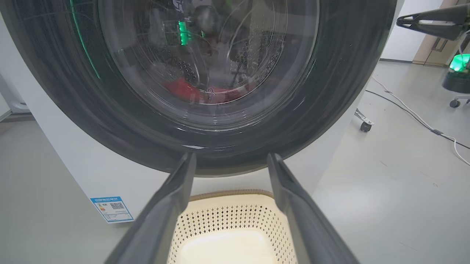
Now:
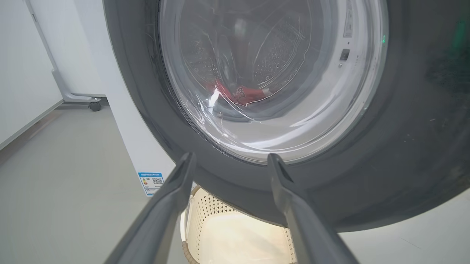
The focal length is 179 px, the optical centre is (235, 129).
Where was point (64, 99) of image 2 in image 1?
[11, 110]
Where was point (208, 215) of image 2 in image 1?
[183, 240]
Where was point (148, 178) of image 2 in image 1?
[105, 203]
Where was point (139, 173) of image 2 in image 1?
[92, 199]
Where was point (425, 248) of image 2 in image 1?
[418, 249]
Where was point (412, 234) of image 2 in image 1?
[403, 234]
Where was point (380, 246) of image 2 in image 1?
[374, 253]
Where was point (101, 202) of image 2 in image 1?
[52, 235]
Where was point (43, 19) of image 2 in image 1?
out of view
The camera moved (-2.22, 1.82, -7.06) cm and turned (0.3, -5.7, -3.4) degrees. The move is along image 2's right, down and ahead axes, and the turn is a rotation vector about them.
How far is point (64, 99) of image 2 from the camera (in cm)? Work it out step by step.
Match in image 1: (11, 110)
Lens distortion: too large to triangulate
Depth ≈ 88.8 cm
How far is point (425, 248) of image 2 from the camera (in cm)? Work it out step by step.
Match in image 1: (418, 249)
Lens distortion: too large to triangulate
Depth ≈ 47.0 cm
